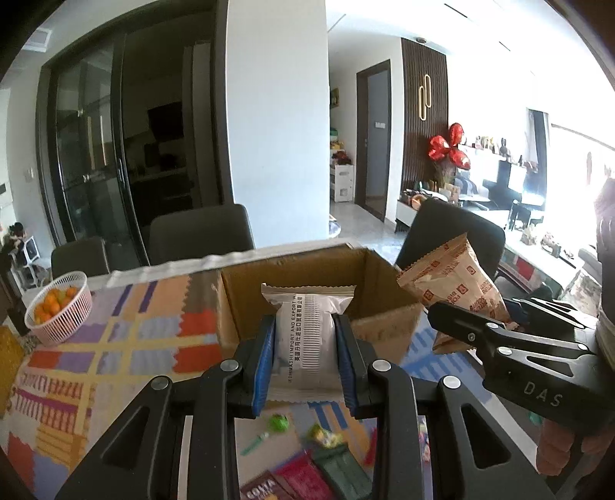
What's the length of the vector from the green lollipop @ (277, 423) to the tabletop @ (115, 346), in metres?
Approximately 0.373 m.
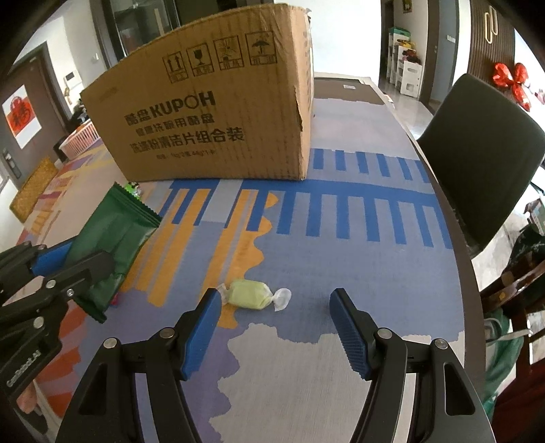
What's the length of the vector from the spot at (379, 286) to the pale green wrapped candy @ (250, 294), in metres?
Approximately 0.084 m.
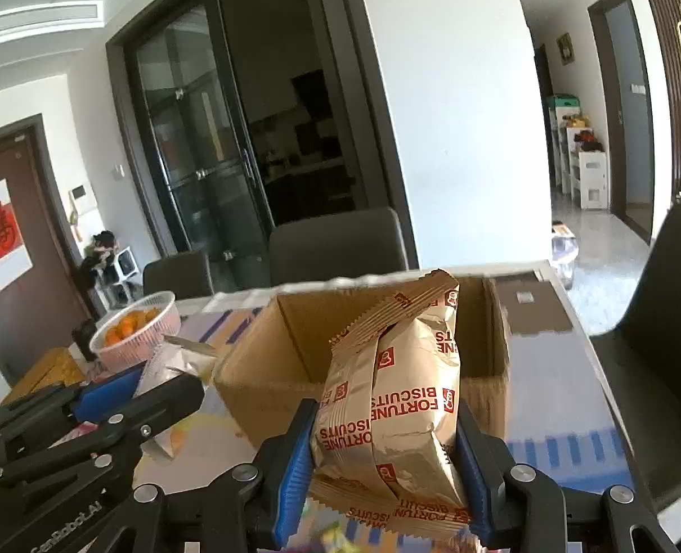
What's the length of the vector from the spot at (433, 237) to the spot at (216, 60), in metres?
Approximately 1.419 m.
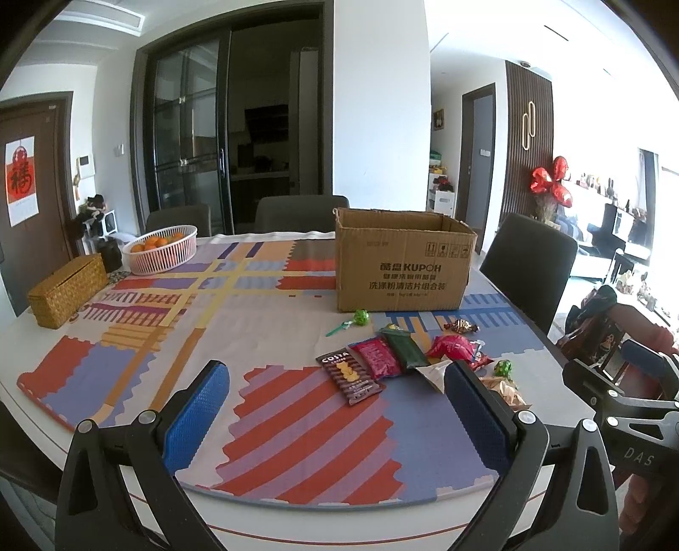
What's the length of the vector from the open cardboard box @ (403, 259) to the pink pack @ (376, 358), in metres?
Approximately 0.163 m.
